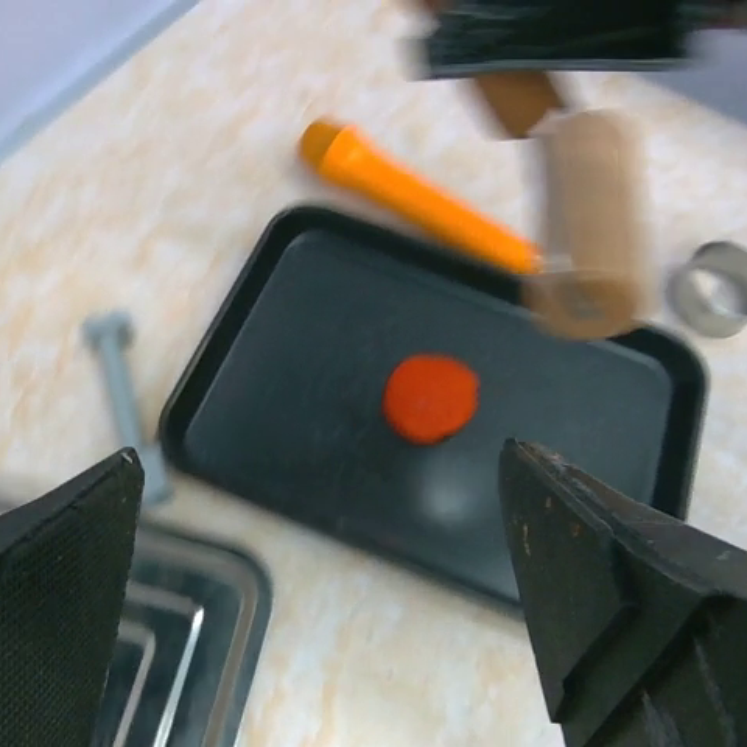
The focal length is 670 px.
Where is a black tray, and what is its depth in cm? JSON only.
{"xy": [354, 296], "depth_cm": 52.1}
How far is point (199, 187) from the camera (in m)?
0.56
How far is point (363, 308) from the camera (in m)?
0.52
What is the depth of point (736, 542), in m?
0.45
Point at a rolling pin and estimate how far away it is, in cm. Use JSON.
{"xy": [587, 296], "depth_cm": 23.6}
